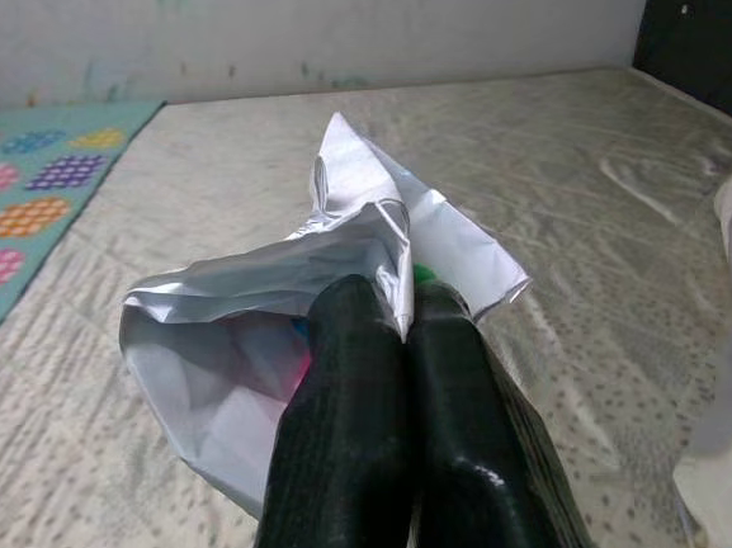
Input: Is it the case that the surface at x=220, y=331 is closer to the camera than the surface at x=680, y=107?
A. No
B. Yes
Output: B
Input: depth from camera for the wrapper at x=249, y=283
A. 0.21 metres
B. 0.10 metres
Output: B
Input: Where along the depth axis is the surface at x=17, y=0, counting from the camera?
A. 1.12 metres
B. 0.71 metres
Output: A
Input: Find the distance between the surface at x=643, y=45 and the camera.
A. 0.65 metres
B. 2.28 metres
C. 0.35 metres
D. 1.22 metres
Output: D
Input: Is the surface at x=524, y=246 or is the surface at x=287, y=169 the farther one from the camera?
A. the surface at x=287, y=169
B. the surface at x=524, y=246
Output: A
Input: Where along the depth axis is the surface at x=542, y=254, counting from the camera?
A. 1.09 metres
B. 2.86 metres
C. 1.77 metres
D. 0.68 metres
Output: D
